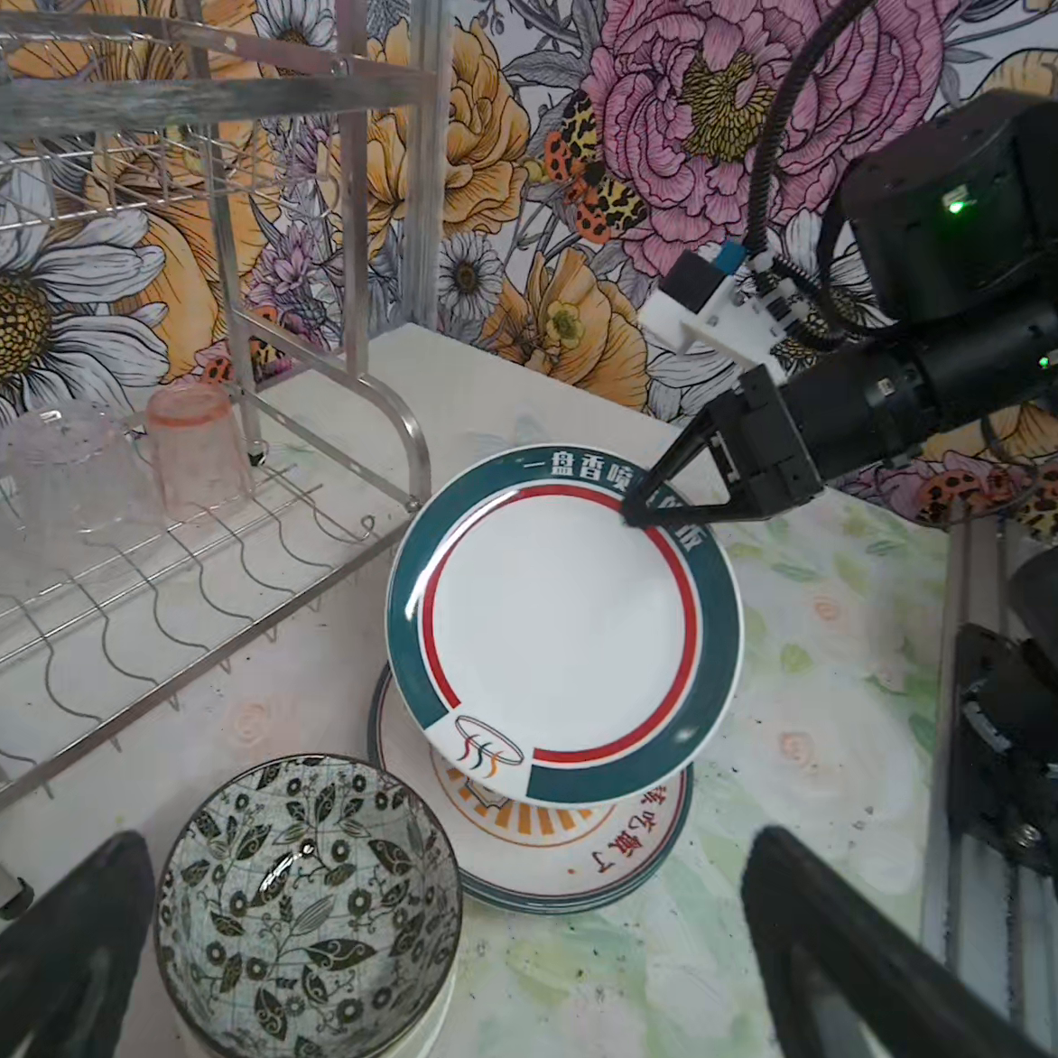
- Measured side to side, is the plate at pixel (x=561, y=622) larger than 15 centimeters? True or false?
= True
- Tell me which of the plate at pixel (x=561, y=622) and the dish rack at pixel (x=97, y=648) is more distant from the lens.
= dish rack
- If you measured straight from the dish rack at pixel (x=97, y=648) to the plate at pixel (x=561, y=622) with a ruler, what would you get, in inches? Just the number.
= 13.0
